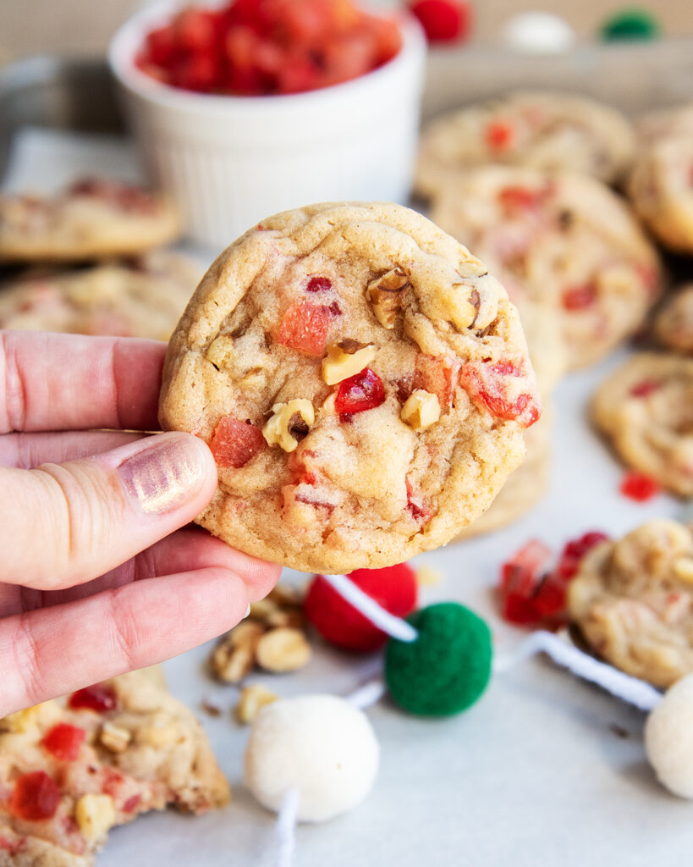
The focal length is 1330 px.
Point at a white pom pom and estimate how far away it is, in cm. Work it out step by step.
Location: (311, 756)
Edges: (245, 751), (376, 759)
Apparent span = √((376 − 245)² + (759 − 751)²) = 131 px
True span ≈ 2.6 cm
Distance = focal length × true span ÷ apparent span = 1330 × 2.6 ÷ 131 = 26.4 cm
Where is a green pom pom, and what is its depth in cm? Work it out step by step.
Location: (440, 661)
Edges: (407, 709), (473, 612)
Apparent span = √((473 − 407)² + (709 − 612)²) = 117 px
True span ≈ 2.5 cm
Distance = focal length × true span ÷ apparent span = 1330 × 2.5 ÷ 117 = 28.4 cm
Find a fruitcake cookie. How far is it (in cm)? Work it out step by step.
Location: (349, 388)
Edges: (349, 570), (352, 206)
Apparent span = √((352 − 349)² + (570 − 206)²) = 364 px
True span ≈ 6.6 cm
Distance = focal length × true span ÷ apparent span = 1330 × 6.6 ÷ 364 = 24.1 cm
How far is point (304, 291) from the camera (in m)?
0.24
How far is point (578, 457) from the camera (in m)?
0.36
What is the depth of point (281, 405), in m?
0.24
